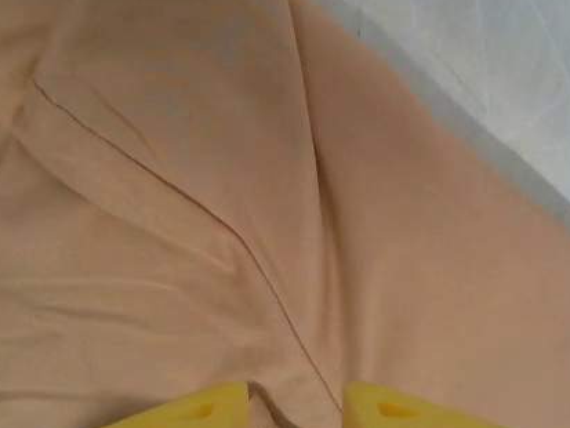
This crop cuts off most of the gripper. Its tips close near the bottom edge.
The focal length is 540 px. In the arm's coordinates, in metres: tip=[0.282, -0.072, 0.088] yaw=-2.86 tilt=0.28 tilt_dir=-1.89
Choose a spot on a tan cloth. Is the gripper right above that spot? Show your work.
Tan cloth: at (148, 187)
Going straight down, the gripper lands at: (255, 273)
Gap right in the image ≈ -0.030 m
Gap up in the image ≈ 0.027 m
Image right, in the arm's axes = (cos(yaw), sin(yaw)) = (cos(-2.86), sin(-2.86)) = (-0.961, -0.278)
Image up, in the arm's axes = (-sin(yaw), cos(yaw)) = (0.278, -0.961)
Move = gap right × image right + gap up × image up = -0.030 × (-0.961, -0.278) + 0.027 × (0.278, -0.961) = (0.036, -0.018) m
Target = tip + move = (0.282, -0.072) + (0.036, -0.018) = (0.318, -0.090) m
Length of the move = √(0.036² + (-0.018)²) = 0.040 m
Lined up (within 0.02 m)? 0.040 ≥ 0.02, so no
